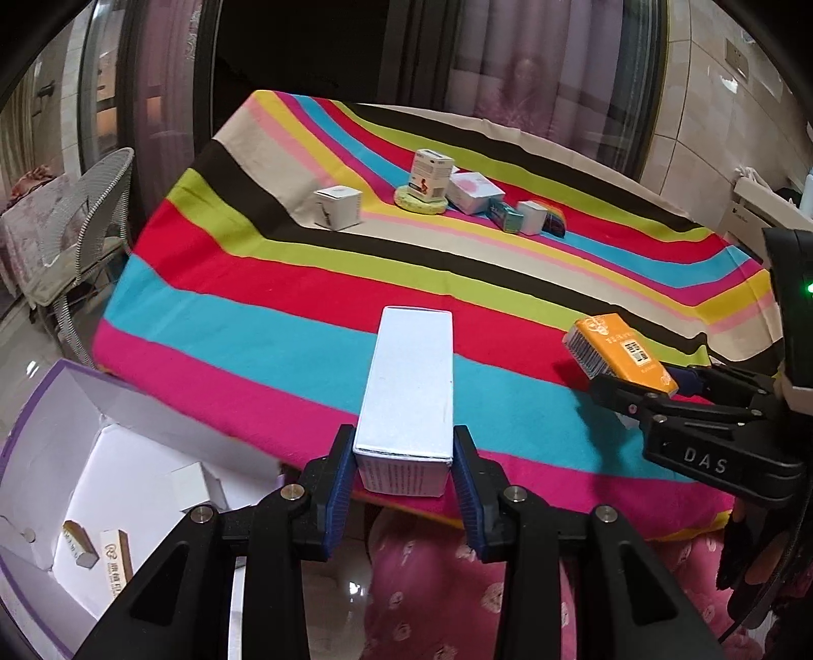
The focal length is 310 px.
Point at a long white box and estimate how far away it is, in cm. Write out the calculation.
Position in the image: (412, 386)
Edges: (362, 399), (453, 403)
Span in pixels = √((453 - 362)² + (403 - 399)²) = 91 px
Real span ≈ 3.4 cm
Depth = focal length × real span / span in pixels = 310 × 3.4 / 91 = 11.6 cm
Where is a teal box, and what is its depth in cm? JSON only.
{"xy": [506, 215], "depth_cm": 38.0}
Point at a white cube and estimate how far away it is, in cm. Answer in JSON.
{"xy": [534, 217], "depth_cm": 39.0}
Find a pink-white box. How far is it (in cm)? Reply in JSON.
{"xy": [475, 191], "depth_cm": 41.6}
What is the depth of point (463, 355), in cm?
20.1
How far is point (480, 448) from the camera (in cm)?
15.3
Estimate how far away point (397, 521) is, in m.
0.230
